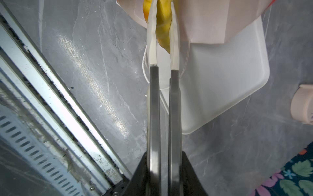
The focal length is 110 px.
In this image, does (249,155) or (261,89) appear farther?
(249,155)

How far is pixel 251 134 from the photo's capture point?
35.4 cm

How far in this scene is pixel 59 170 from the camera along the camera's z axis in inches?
8.83

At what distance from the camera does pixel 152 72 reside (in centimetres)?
8.5

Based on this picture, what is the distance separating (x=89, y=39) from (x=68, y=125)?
0.536ft

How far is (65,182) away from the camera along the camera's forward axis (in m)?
0.232

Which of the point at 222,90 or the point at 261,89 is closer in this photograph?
the point at 222,90

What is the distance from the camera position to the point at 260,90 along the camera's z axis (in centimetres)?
33.1

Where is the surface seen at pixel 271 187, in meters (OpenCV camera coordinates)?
(0.431, 0.353, 0.440)

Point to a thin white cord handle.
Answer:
(143, 64)

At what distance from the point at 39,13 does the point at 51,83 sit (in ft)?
0.356

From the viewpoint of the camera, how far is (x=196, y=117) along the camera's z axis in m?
0.287

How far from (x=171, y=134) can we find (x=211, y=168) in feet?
1.129

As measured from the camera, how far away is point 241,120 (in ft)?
1.091

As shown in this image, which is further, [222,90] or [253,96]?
[253,96]

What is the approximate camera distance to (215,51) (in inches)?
10.57

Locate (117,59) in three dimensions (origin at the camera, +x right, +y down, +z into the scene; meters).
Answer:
(-0.094, -0.066, 0.223)

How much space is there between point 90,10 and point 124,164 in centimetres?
31.0
